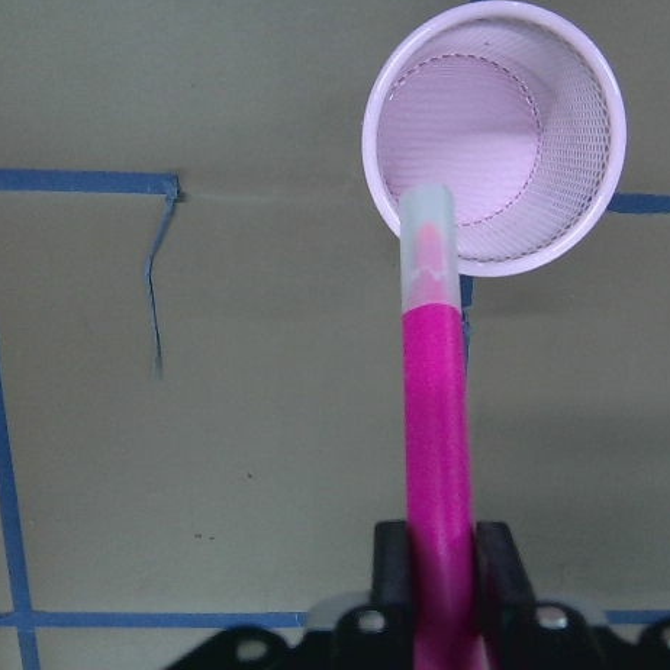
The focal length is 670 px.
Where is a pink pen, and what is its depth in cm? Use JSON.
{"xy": [448, 644], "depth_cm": 13.8}
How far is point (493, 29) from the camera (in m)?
0.238
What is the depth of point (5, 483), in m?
0.363
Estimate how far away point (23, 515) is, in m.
0.368
